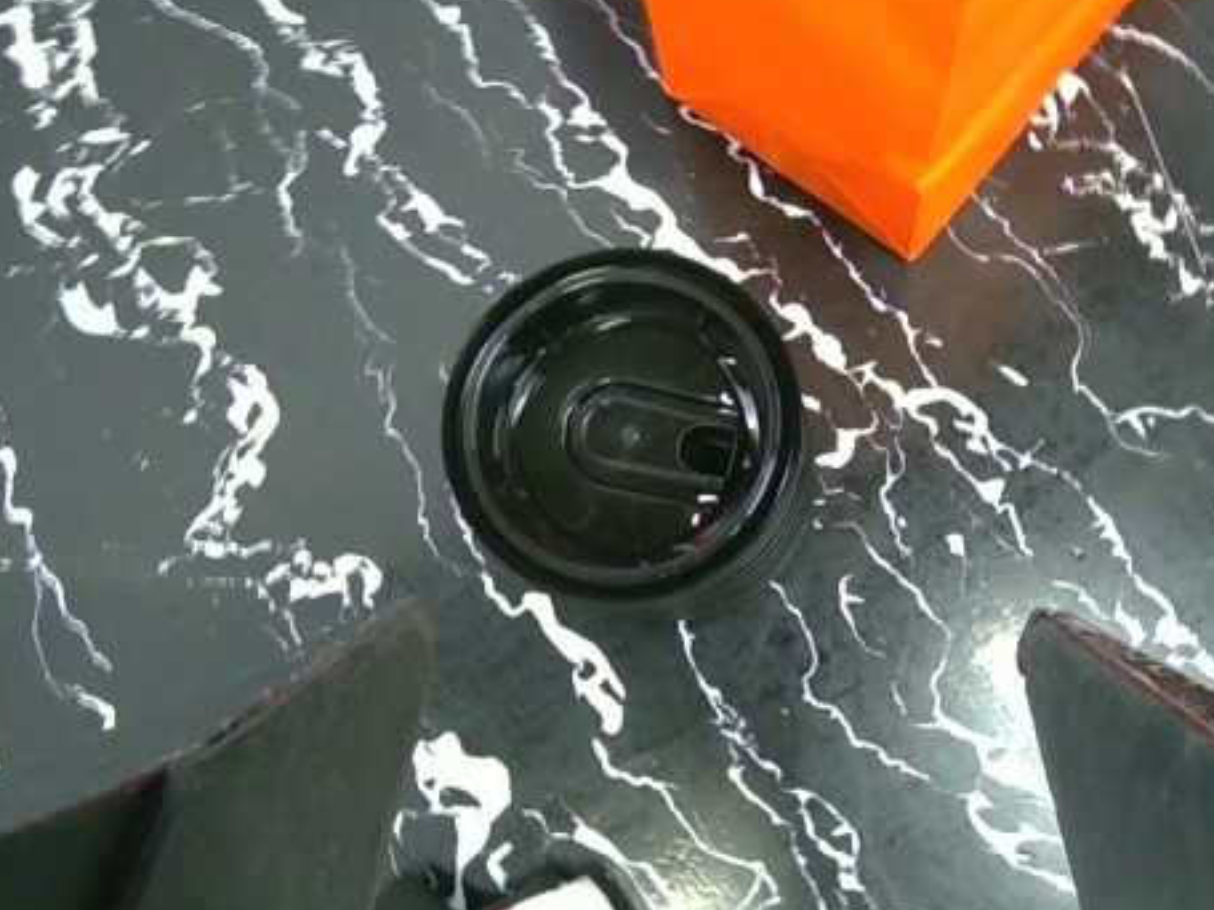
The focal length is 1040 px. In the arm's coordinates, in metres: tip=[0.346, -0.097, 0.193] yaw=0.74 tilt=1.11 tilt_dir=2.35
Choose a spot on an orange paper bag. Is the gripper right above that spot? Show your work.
Orange paper bag: at (871, 14)
Spot straight below the gripper: (777, 703)
Error right in the picture ~ 0.027 m
Error up in the picture ~ 0.154 m
Picture right, in the arm's axes = (cos(yaw), sin(yaw)) = (cos(0.74), sin(0.74)) = (0.738, 0.674)
Picture up, in the arm's axes = (-sin(yaw), cos(yaw)) = (-0.674, 0.738)
Move = error right * picture right + error up * picture up = 0.027 * (0.738, 0.674) + 0.154 * (-0.674, 0.738) = (-0.084, 0.132) m
New position = tip + move = (0.346, -0.097) + (-0.084, 0.132) = (0.262, 0.035) m
Length of the move = sqrt((-0.084)**2 + 0.132**2) = 0.156 m
Lined up (within 0.02 m)? 0.156 >= 0.02, so no
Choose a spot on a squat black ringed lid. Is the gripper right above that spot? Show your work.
Squat black ringed lid: at (621, 419)
Spot straight below the gripper: (777, 703)
Error right in the picture ~ -0.038 m
Error up in the picture ~ 0.068 m
Picture right, in the arm's axes = (cos(yaw), sin(yaw)) = (cos(0.74), sin(0.74)) = (0.738, 0.674)
Picture up, in the arm's axes = (-sin(yaw), cos(yaw)) = (-0.674, 0.738)
Move = error right * picture right + error up * picture up = -0.038 * (0.738, 0.674) + 0.068 * (-0.674, 0.738) = (-0.074, 0.025) m
New position = tip + move = (0.346, -0.097) + (-0.074, 0.025) = (0.272, -0.072) m
Length of the move = sqrt((-0.074)**2 + 0.025**2) = 0.078 m
Lined up (within 0.02 m)? 0.078 >= 0.02, so no
